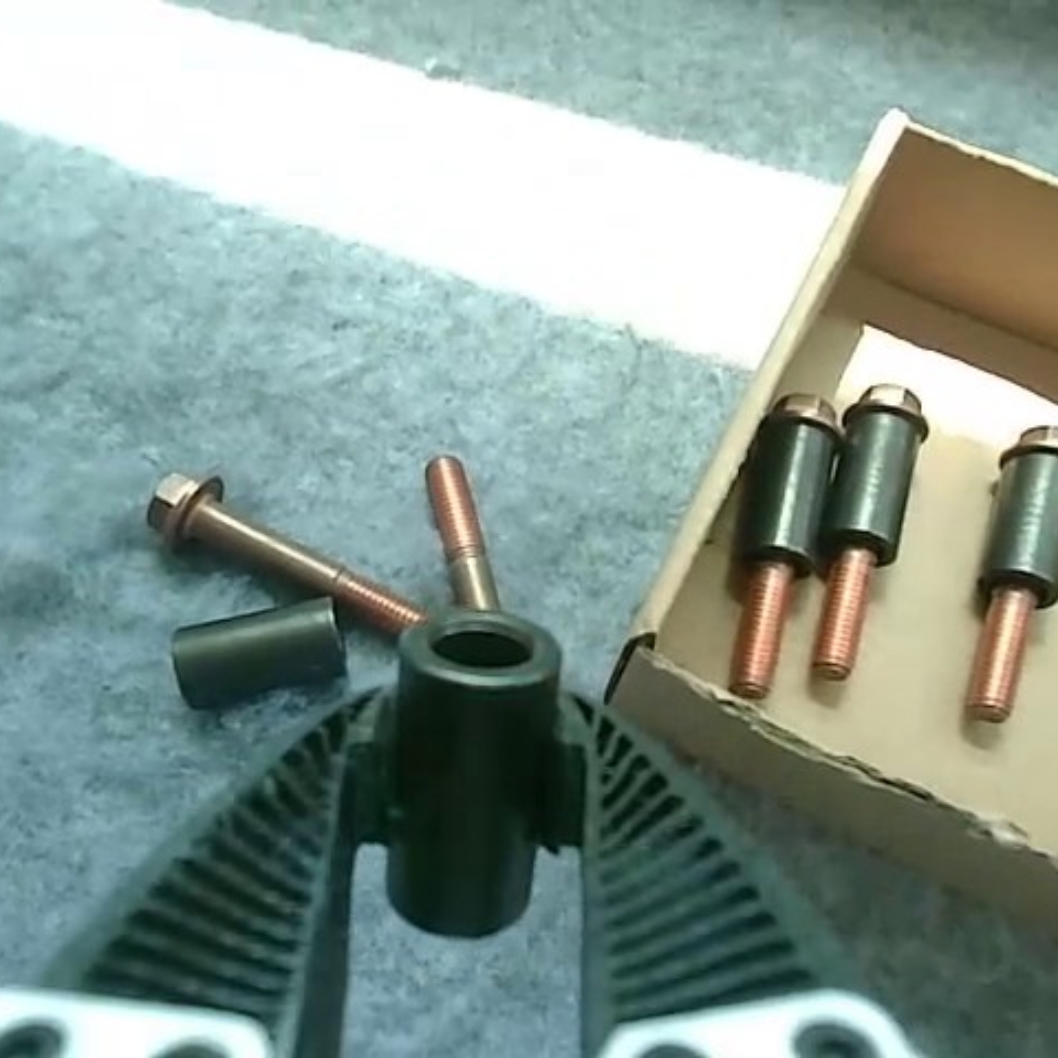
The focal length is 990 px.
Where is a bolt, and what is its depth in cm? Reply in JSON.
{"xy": [186, 512], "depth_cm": 22.4}
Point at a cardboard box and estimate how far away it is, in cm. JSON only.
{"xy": [975, 281], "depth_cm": 26.9}
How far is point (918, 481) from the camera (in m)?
0.255
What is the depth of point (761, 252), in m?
0.287
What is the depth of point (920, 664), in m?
0.233
